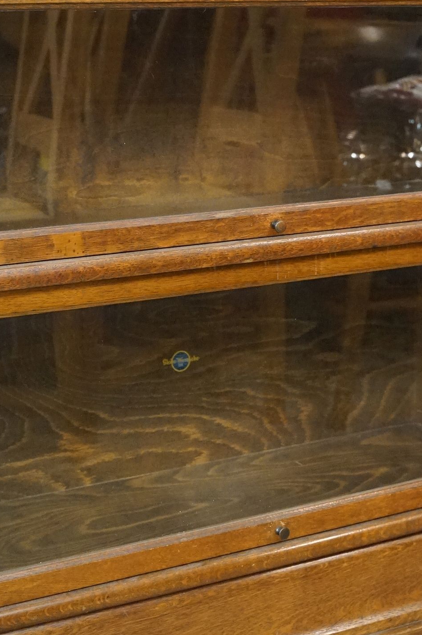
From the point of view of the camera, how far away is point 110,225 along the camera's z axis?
1623 millimetres

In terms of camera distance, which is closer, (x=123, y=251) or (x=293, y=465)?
(x=123, y=251)

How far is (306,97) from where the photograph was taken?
1.91m

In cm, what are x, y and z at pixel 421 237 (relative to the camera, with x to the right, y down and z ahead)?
(35, -13, 188)

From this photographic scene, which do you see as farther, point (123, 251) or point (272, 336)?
point (272, 336)

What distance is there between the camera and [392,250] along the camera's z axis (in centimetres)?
188

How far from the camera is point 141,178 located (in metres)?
1.77

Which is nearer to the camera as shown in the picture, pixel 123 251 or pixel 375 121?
pixel 123 251

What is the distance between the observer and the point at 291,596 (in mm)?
1888

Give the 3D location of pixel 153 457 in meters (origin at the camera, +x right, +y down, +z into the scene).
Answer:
(-0.09, 0.23, 1.90)

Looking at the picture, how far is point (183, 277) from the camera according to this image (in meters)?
1.70

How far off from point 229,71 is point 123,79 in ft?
0.66

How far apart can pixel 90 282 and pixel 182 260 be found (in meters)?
0.14

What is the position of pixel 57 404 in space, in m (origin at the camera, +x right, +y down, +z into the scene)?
(-0.24, 0.13, 1.77)

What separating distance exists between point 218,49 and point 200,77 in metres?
0.05

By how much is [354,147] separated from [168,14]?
47 centimetres

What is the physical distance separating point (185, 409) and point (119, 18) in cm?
67

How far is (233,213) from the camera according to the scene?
67.6 inches

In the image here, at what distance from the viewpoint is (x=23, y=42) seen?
156cm

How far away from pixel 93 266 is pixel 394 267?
0.57m

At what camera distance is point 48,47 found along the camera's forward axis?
1.59 meters
